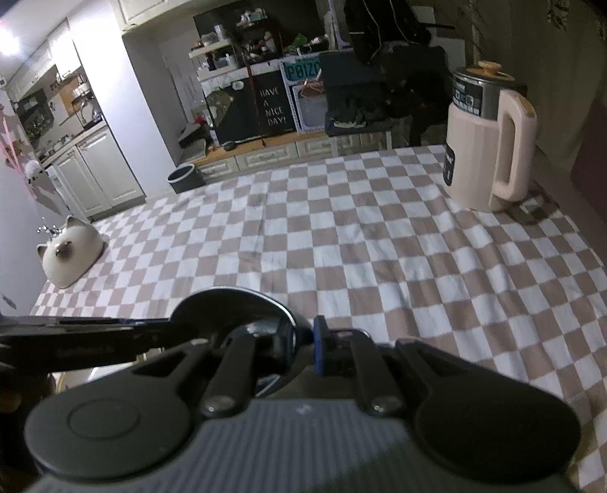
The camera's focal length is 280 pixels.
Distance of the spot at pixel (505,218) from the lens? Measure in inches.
Roughly 14.0 in.
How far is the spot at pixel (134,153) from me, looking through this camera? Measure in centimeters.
Roughly 185.3 cm.
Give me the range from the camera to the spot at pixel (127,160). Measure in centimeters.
Roughly 188.2 cm.
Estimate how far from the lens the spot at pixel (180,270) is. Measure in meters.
Roughly 0.425 m.
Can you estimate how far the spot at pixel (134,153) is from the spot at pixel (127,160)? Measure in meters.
Roughly 0.099 m.
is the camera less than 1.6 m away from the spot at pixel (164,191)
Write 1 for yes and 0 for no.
0
